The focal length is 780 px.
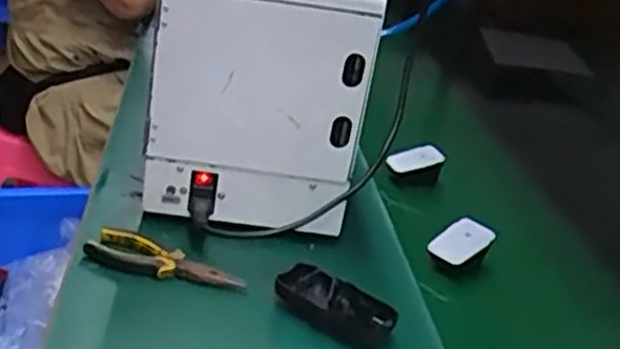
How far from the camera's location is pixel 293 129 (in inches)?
30.90

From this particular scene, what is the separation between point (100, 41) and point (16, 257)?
0.57 m

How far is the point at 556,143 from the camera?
2.09 meters

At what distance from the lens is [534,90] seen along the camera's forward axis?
1.87 m

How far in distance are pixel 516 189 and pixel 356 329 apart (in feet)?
1.72

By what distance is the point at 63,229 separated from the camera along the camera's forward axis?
3.428 feet

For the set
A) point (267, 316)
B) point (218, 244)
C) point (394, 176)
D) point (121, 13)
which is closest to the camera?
point (267, 316)

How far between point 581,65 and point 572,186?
473 millimetres

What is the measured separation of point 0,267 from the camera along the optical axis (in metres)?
0.99

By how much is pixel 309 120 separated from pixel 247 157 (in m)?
0.07

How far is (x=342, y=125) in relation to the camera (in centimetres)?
78.5

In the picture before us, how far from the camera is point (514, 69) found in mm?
1804

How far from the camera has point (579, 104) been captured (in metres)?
1.66

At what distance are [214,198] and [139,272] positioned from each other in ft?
0.41

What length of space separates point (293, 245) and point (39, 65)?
2.920 ft

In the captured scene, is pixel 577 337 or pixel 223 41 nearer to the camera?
pixel 223 41

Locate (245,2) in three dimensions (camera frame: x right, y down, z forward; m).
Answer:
(-0.060, -0.160, 0.720)

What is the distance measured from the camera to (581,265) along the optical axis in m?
0.96

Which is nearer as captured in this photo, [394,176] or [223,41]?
[223,41]

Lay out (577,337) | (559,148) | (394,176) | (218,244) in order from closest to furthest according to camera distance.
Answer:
(218,244) → (577,337) → (394,176) → (559,148)

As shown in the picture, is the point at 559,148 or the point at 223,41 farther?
the point at 559,148

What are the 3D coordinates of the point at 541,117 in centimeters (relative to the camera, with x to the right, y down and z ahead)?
(57.2, -14.2, 198.9)

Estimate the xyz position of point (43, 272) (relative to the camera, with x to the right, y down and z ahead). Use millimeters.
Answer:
(-336, 124, 956)
